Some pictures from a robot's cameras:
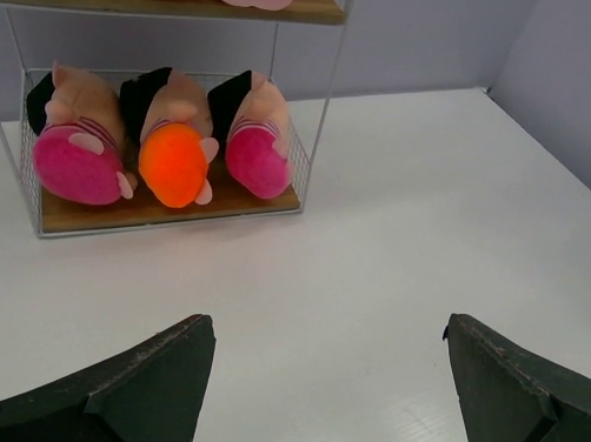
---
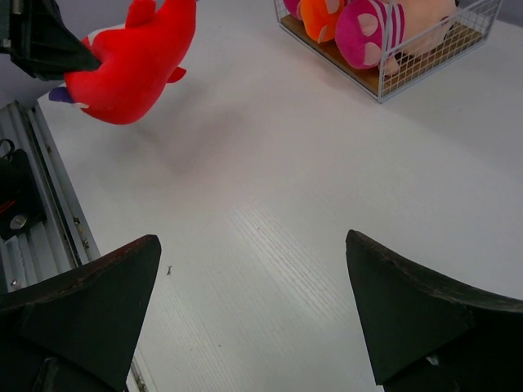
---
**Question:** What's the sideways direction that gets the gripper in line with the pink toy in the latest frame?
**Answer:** Right

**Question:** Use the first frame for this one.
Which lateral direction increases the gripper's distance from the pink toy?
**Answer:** Right

